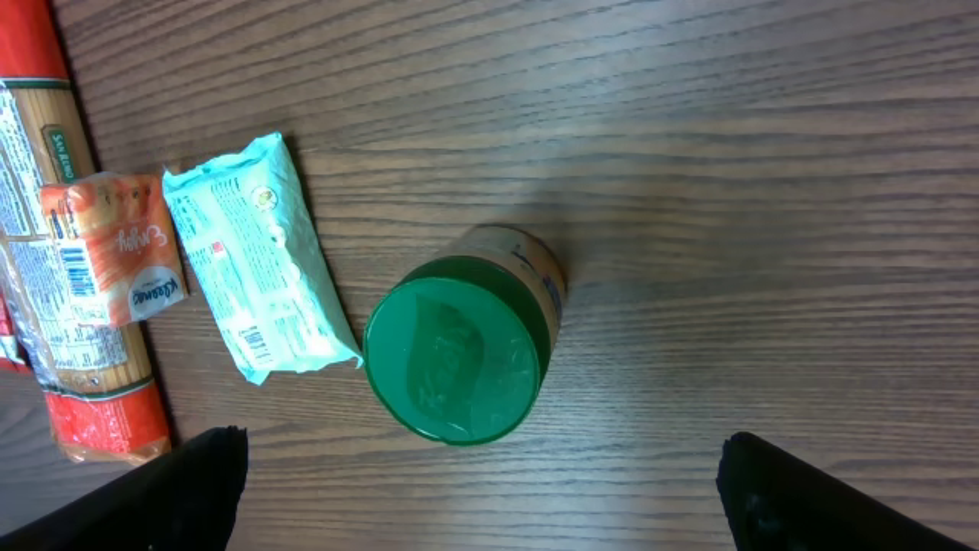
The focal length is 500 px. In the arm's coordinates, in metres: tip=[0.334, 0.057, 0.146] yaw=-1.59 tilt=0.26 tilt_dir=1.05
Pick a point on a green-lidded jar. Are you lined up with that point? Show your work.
Green-lidded jar: at (461, 335)
Spot straight below the gripper: (540, 303)
Gap right in the image ≈ -0.025 m
Gap up in the image ≈ -0.009 m
Image right, in the arm's axes = (cos(yaw), sin(yaw)) = (cos(-1.59), sin(-1.59)) = (-0.019, -1.000)
Image up, in the arm's axes = (-sin(yaw), cos(yaw)) = (1.000, -0.019)
Move = gap right × image right + gap up × image up = -0.025 × (-0.019, -1.000) + (-0.009) × (1.000, -0.019) = (-0.009, 0.025) m
Target = tip + move = (0.334, 0.057) + (-0.009, 0.025) = (0.325, 0.082) m
Length of the move = √((-0.009)² + 0.025²) = 0.027 m
Lined up (within 0.02 m)? 0.027 ≥ 0.02, so no
